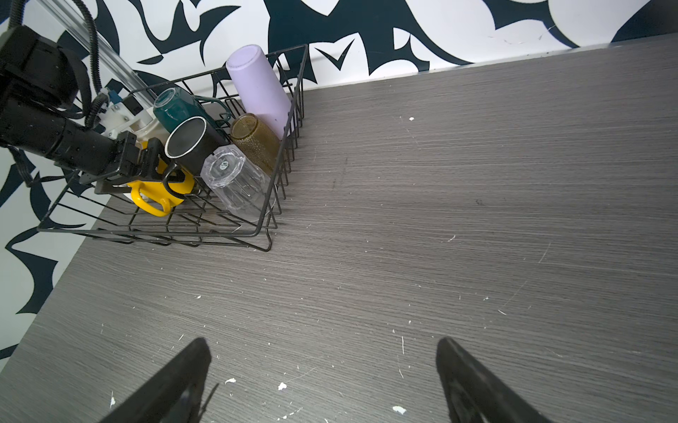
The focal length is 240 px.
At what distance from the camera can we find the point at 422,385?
247 millimetres

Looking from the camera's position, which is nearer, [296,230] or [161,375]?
[161,375]

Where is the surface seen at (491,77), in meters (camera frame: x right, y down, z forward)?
(0.277, -0.214, 0.397)

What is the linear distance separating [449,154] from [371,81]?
239 millimetres

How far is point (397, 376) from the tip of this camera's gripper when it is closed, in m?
0.211

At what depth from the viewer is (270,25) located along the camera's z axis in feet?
1.592

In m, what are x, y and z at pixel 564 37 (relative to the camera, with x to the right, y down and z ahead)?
(0.388, -0.268, 0.385)

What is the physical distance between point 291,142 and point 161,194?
24.8 cm

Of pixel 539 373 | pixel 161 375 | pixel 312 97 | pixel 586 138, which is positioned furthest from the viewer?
pixel 312 97

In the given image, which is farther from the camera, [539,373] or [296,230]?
[296,230]

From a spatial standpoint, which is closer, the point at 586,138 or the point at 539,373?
the point at 539,373

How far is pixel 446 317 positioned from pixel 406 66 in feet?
1.448

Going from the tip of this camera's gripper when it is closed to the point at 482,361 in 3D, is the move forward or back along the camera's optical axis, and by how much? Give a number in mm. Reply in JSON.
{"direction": "forward", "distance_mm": 145}

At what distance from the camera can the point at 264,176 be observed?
1.186 ft

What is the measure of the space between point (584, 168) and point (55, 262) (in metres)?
0.985

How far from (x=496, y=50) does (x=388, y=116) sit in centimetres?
22.2

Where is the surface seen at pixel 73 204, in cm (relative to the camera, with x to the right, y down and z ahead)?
(-60.8, -2.0, 56.9)

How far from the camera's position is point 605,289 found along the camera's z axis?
23.4cm

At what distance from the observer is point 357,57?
48.9 centimetres

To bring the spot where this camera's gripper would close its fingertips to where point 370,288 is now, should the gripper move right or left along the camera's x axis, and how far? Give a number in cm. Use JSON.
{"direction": "right", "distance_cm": 5.2}

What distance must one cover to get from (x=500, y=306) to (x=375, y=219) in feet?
0.563

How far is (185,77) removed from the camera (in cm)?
63.6

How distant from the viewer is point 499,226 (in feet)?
0.948

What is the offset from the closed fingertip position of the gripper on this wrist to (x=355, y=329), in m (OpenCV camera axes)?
(0.031, 0.082, 0.196)

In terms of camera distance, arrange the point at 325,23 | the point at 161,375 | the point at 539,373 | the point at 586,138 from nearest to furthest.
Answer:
1. the point at 161,375
2. the point at 539,373
3. the point at 586,138
4. the point at 325,23

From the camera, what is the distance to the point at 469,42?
0.424m

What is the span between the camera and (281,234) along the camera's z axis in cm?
38.6
